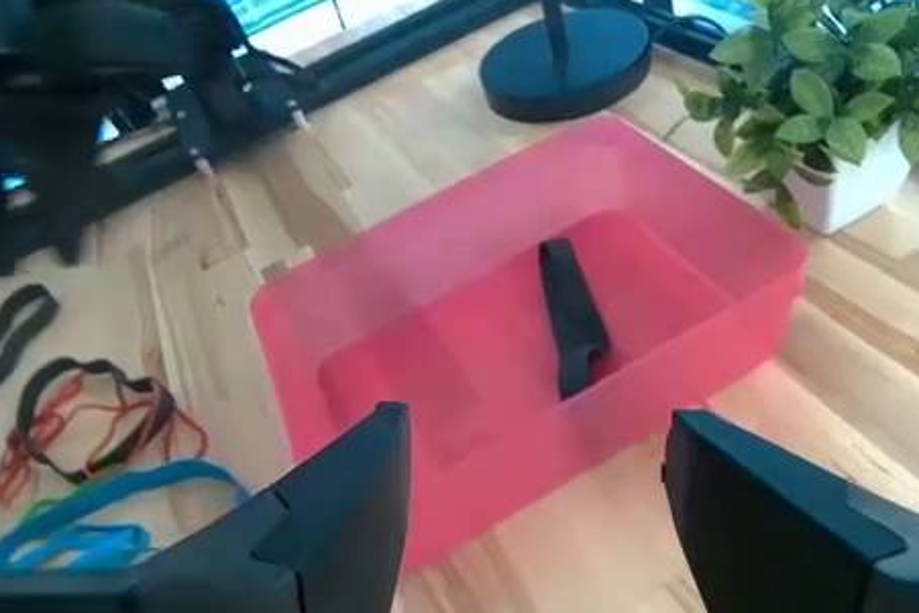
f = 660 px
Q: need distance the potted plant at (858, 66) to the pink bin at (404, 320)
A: Measured in 3D, the distance from the potted plant at (858, 66) to the pink bin at (404, 320) is 28.7cm.
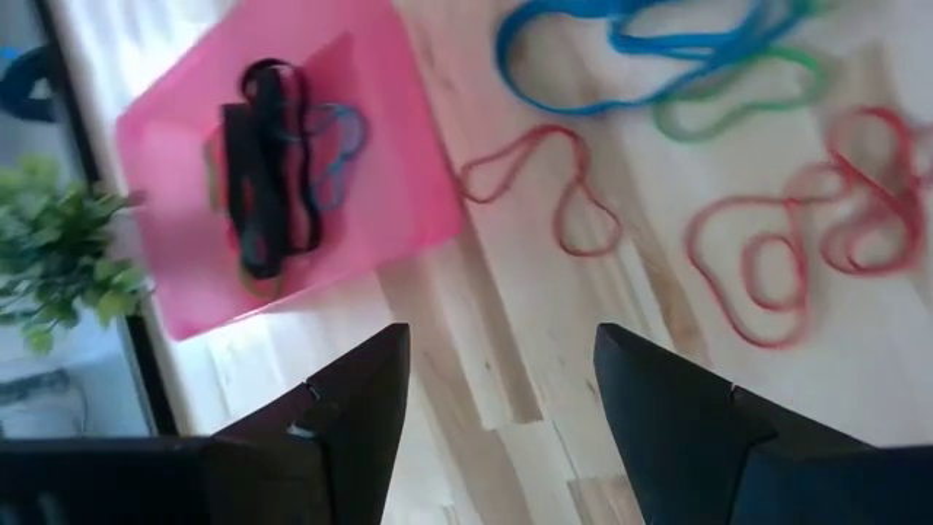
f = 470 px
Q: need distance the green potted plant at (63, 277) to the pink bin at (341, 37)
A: Measured in 3D, the distance from the green potted plant at (63, 277) to the pink bin at (341, 37) is 28.9cm.
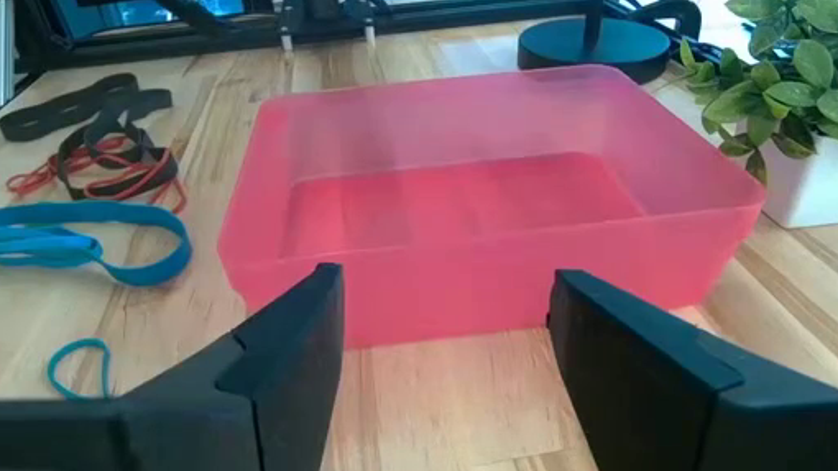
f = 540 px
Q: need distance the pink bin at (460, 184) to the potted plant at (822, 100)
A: Measured in 3D, the distance from the pink bin at (460, 184) to the potted plant at (822, 100) is 21.0cm.
